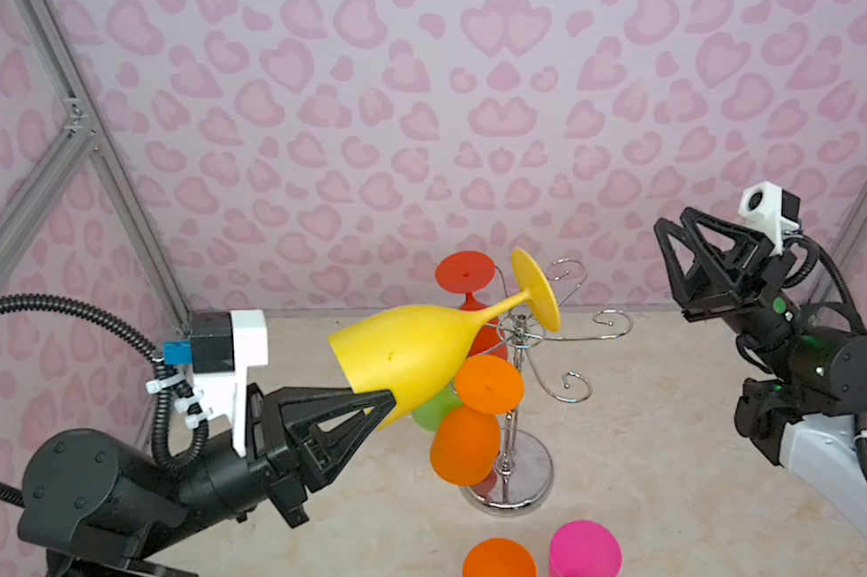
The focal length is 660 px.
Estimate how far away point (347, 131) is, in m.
0.995
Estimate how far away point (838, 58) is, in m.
0.914
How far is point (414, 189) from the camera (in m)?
1.069
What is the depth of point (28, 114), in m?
0.843
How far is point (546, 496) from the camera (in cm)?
97.9
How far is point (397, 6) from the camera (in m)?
0.868
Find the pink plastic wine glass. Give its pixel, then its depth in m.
(583, 555), 0.761 m
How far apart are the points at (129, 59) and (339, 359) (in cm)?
69.9
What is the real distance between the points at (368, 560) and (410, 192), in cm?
57.8
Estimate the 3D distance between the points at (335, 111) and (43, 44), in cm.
37.4
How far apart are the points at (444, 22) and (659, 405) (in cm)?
66.7
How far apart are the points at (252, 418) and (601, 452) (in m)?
0.698
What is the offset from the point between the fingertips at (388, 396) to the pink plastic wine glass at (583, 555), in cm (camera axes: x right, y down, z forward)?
19.2, 19.5, 27.7
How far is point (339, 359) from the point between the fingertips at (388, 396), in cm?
4.5
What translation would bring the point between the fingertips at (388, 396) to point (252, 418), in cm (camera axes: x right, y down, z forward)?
-9.0, 1.4, -3.0
